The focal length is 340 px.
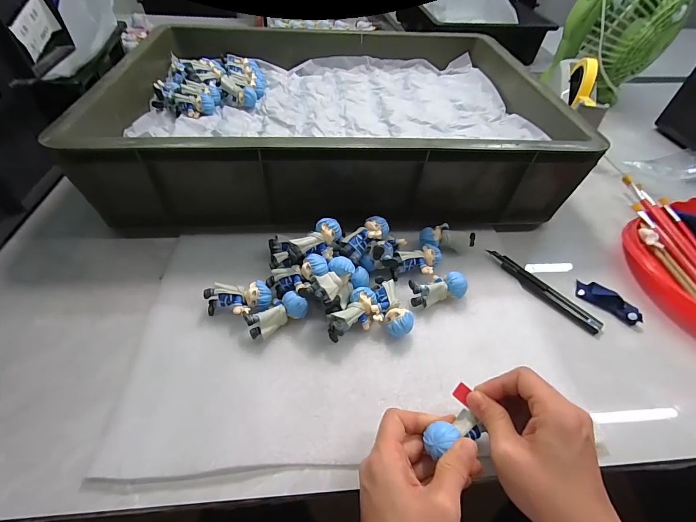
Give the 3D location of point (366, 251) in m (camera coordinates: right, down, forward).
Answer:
(0.021, -0.011, 0.376)

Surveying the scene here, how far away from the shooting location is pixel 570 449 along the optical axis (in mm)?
207

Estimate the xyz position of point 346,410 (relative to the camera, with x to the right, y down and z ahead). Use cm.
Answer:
(-0.1, 12.9, 29.4)

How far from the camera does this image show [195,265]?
15.32 inches

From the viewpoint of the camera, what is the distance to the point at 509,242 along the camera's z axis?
448 mm

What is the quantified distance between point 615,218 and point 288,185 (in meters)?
0.471

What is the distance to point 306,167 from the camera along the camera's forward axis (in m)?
0.431

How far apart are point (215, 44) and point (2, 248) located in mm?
469

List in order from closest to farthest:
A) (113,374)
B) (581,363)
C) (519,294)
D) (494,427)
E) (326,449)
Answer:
1. (494,427)
2. (326,449)
3. (113,374)
4. (581,363)
5. (519,294)

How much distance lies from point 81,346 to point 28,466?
0.321ft

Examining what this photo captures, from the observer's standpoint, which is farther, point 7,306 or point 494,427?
point 7,306

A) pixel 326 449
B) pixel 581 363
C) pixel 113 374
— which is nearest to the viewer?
pixel 326 449

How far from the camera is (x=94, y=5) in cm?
49.6

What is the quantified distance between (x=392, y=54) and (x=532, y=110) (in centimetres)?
29.6

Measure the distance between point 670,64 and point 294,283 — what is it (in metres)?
1.578

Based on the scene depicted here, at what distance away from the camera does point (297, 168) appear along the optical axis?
429 mm

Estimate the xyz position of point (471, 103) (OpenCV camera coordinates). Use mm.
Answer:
(208, -266, 571)

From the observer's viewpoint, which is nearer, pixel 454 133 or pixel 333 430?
pixel 333 430

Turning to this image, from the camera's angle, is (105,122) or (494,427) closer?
(494,427)

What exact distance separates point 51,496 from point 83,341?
0.128m

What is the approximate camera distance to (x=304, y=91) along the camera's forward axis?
577 mm

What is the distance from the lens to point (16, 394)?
0.297 m

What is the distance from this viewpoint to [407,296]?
14.61 inches
